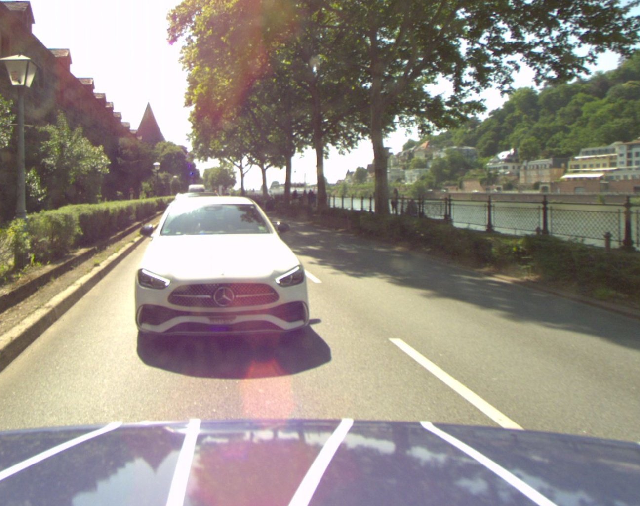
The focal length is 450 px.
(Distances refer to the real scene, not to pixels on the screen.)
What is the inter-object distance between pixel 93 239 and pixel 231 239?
526 centimetres

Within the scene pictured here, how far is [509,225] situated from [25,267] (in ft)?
48.8

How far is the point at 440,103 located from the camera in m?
29.2

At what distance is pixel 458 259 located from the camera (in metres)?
11.6

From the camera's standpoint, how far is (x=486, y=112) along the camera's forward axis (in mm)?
28841

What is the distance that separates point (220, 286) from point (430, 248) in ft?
30.7

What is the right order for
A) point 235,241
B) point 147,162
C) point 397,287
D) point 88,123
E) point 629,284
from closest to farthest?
point 235,241 < point 629,284 < point 397,287 < point 88,123 < point 147,162

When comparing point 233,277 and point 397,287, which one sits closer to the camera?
point 233,277

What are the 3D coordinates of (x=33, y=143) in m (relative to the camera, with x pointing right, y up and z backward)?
(-13.58, 5.05, -18.34)

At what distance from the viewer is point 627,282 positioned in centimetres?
776

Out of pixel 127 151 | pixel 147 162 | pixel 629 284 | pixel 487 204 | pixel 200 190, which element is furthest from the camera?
pixel 200 190

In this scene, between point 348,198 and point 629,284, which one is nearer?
point 629,284

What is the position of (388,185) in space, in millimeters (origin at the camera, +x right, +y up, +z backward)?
(2652, 3011, -20984)

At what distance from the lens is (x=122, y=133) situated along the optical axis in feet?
146

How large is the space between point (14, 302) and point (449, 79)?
1001 inches

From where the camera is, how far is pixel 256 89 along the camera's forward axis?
125 feet

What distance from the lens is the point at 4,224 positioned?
610 inches

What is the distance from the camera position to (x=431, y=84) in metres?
34.0

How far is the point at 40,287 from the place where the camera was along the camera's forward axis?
5.66 meters

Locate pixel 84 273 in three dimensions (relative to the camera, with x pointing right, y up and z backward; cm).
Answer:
(-431, -44, -753)

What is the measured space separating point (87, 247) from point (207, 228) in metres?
3.95

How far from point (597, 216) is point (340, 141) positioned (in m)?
34.0

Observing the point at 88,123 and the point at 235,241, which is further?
the point at 88,123
